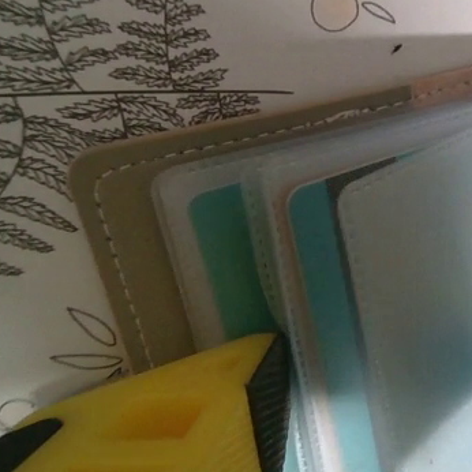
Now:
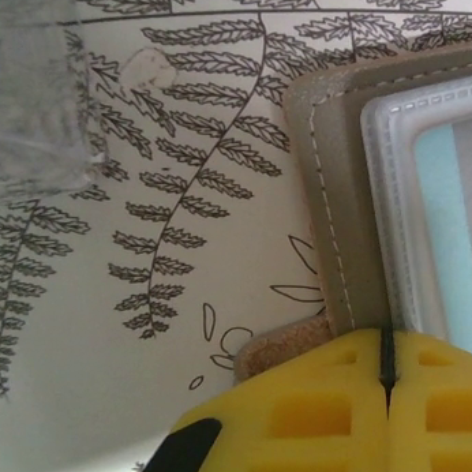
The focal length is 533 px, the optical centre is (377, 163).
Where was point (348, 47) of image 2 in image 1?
[118, 126]
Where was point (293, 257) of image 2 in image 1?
[75, 327]
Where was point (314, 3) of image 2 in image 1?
[77, 86]
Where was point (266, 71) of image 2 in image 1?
[28, 153]
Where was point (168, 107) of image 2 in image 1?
out of view
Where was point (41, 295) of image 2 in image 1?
out of view
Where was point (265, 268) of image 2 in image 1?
[42, 340]
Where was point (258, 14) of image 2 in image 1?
[13, 98]
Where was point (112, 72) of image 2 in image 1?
out of view
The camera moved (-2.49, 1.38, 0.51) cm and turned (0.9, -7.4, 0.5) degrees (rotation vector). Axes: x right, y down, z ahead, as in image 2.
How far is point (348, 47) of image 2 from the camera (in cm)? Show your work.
Match in image 1: (118, 126)
Lens distortion: small
Corrected for the turn = (118, 126) rotated by (-0.9, 7.4, -0.5) degrees = (198, 138)
Parallax in x = 198 - 348 = -150 px
Pixels from centre = 198 - 377 = -179 px
Depth = (focal length * move right - pixels from centre * move ahead) / parallax = (533 * (-2.49) - (-179) * 0.51) / (-150) = (-1327.17 - (-91.29)) / (-150) = -1235.88 / (-150) = 8.2 cm
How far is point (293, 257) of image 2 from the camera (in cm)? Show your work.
Match in image 1: (75, 327)
Lens distortion: small
Corrected for the turn = (75, 327) rotated by (-0.9, 7.4, -0.5) degrees = (160, 328)
Parallax in x = 160 - 293 = -133 px
Pixels from centre = 160 - 377 = -217 px
Depth = (focal length * move right - pixels from centre * move ahead) / parallax = (533 * (-2.49) - (-217) * 0.51) / (-133) = (-1327.17 - (-110.67)) / (-133) = -1216.5 / (-133) = 9.1 cm
